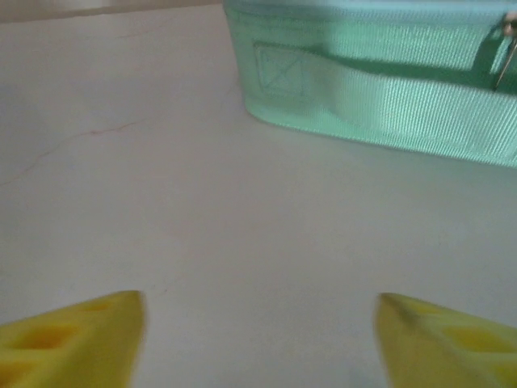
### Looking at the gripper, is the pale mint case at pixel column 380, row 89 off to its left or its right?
Going by the photo, right.

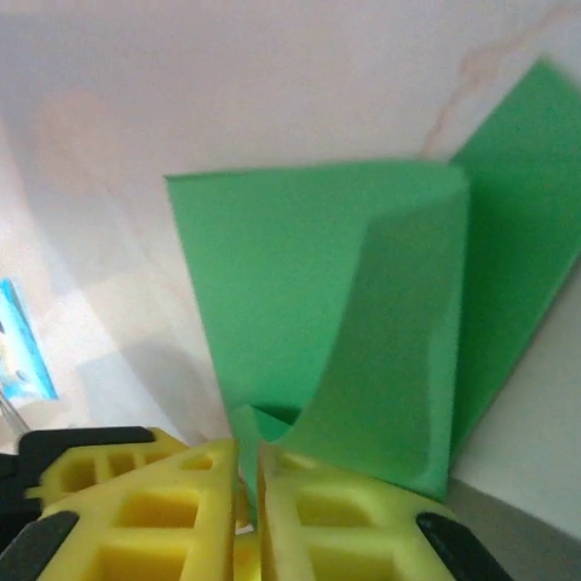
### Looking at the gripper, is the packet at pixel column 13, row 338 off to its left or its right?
Going by the photo, left.

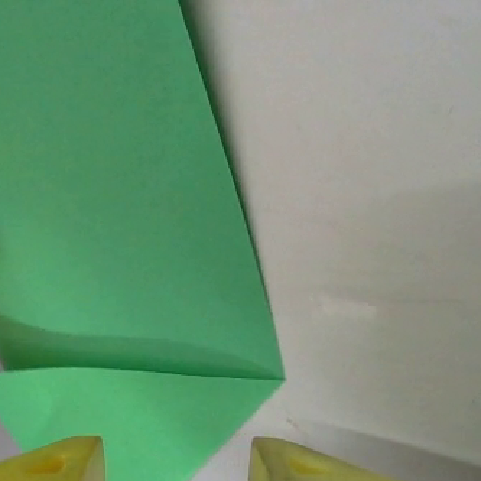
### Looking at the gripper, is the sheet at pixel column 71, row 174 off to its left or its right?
Going by the photo, left.

